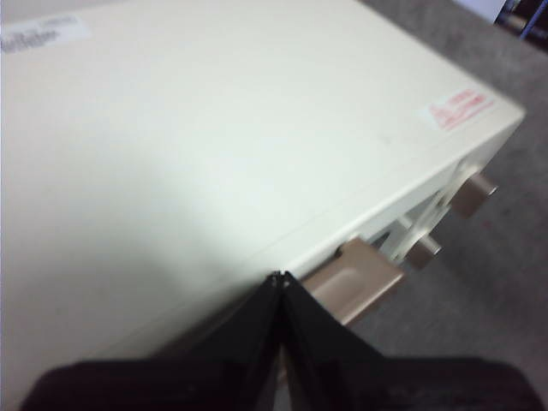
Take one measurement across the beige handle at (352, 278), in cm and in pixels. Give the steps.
True size ~ 2.4 cm
Edges: (334, 258), (373, 301)
Size in pixels = sqrt((373 - 334)**2 + (301 - 258)**2) = 58 px
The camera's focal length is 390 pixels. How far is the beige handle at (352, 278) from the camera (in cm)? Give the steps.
Distance = focal length * true size / size in pixels = 390 * 2.4 / 58 = 16.1 cm
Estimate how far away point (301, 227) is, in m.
0.162
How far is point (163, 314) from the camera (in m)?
0.132
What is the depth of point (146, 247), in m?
0.147
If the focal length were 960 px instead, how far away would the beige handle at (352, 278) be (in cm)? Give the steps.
Distance = focal length * true size / size in pixels = 960 * 2.4 / 58 = 39.7 cm
